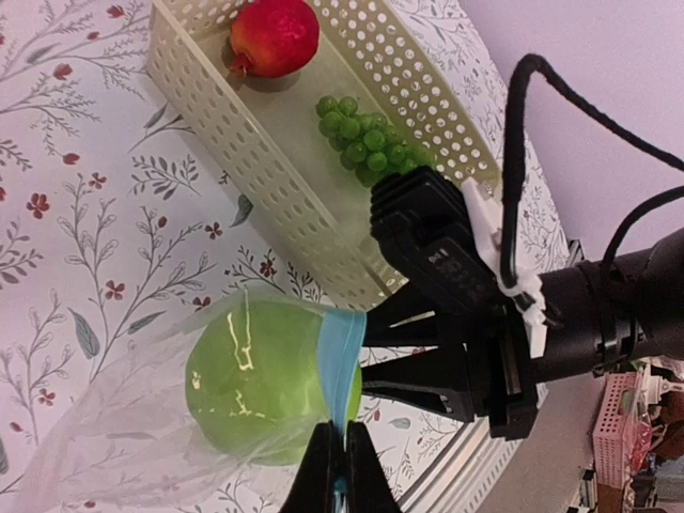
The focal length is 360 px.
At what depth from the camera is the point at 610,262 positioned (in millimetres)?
145

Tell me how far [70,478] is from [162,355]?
114mm

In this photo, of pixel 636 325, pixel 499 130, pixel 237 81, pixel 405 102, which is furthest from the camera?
pixel 499 130

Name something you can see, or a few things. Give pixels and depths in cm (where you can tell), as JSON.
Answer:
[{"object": "red apple", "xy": [276, 34], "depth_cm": 23.7}, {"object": "pale perforated basket", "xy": [246, 139], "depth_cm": 21.2}, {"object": "clear zip-top bag", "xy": [118, 428]}, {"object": "green apple", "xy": [257, 374], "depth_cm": 14.2}, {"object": "light blue zipper", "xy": [342, 347], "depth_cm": 10.6}]

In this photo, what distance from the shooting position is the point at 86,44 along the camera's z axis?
0.207 m

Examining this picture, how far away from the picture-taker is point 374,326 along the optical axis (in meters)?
0.195

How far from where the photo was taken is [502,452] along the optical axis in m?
0.414

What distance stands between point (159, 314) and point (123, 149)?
120 mm

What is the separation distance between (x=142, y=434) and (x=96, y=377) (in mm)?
49

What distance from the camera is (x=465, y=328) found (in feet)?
0.514

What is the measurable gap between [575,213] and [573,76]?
0.287 meters

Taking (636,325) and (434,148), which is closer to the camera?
(636,325)

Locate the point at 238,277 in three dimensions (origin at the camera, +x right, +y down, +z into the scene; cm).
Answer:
(-7.3, 1.9, 25.9)

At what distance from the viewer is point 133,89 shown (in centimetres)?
22.8

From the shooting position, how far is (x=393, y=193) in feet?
0.366

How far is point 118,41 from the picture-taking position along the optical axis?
0.729ft

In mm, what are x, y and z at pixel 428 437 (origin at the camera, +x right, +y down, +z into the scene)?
(93, 195, 341)

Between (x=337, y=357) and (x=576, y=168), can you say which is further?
(x=576, y=168)
